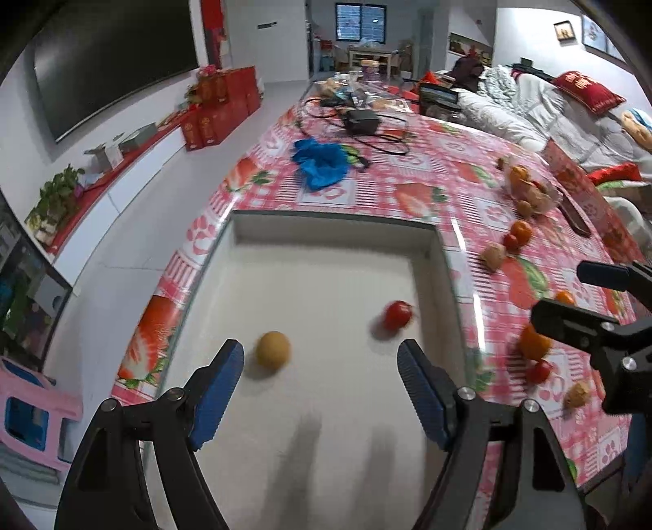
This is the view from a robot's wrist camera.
### To keep a tool well away from the yellow fruit at column 273, row 350, on which side of the red tomato at column 397, row 315 should it wait, right or left in the image?
right

### Is the x-value of the yellow fruit at column 273, row 350 larger than that of the red tomato at column 397, row 315 in the image?
no

